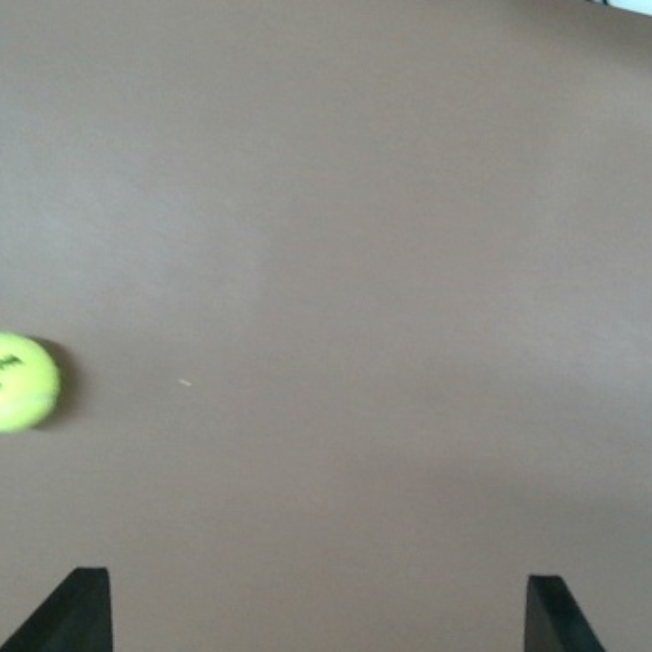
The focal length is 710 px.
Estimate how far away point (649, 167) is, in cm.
54.5
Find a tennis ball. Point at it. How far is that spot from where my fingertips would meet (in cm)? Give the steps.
Where the fingertips would meet: pixel (319, 613), depth ≈ 16.4 cm
Tennis ball: pixel (0, 375), depth ≈ 46.8 cm
Ahead = object depth - fingertip depth = 46.8 - 16.4 = 30.4 cm
Right of the fingertips ≈ -23.2 cm
Down from the fingertips ≈ -4.4 cm
Distance = √(ahead² + right² + down²) = √(30.4² + (-23.2)² + (-4.4)²) = 38.5 cm
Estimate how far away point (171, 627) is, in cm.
54.3
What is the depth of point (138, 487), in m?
0.536
